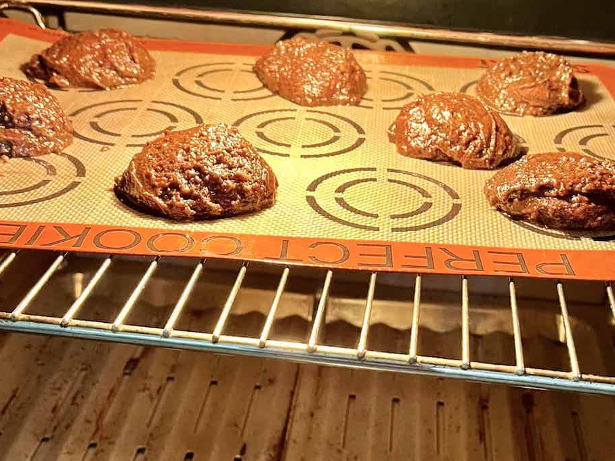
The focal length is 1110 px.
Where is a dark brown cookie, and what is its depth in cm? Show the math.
Location: (198, 174)
Endpoints: (116, 179), (274, 174)
Apparent size = √((274 - 116)² + (179 - 174)²) = 158 px
Real size ≈ 7.8 cm
Distance = focal length × real size / apparent size = 1110 × 7.8 / 158 = 54.8 cm
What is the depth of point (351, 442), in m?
0.631
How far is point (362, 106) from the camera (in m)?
0.690
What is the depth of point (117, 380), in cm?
66.8
